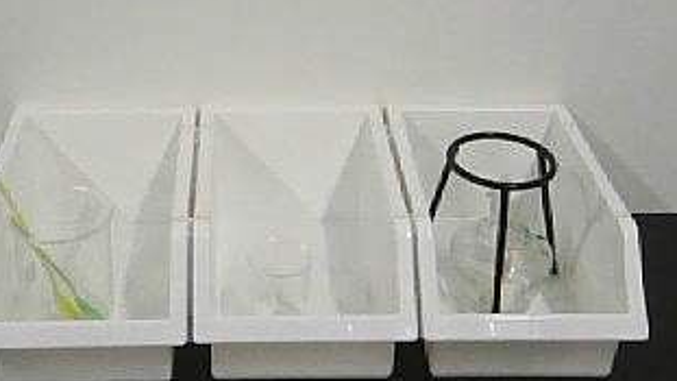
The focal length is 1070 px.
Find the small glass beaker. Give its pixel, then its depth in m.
(279, 268), 0.880 m
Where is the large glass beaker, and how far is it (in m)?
(55, 236), 0.932 m
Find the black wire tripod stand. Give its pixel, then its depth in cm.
(451, 166), 91.7 cm
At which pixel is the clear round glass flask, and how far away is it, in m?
(525, 268), 0.885 m
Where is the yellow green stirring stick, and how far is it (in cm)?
(72, 305), 82.6 cm
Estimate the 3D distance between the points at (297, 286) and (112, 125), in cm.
20.6
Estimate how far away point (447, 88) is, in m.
0.910
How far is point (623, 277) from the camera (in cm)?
75.4
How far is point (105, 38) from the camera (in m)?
0.883
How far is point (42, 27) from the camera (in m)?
0.879
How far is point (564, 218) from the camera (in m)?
0.867
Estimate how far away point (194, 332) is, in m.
0.729
